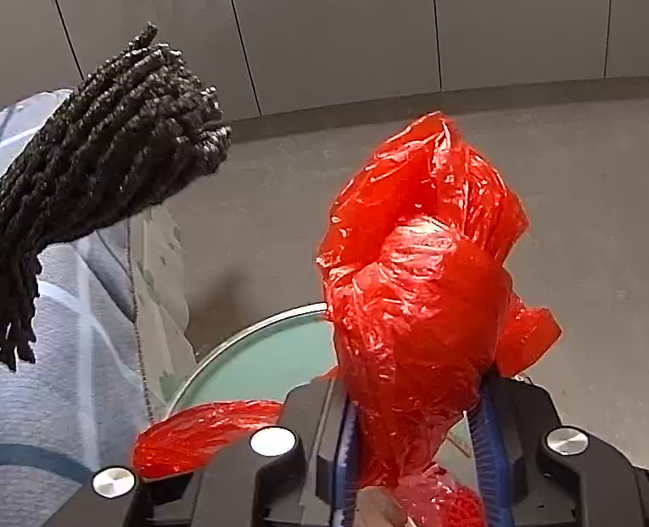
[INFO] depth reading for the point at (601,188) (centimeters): 91.8
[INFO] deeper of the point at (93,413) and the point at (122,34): point at (122,34)
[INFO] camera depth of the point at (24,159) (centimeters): 12.2
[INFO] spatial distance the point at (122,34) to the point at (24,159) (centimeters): 112.5
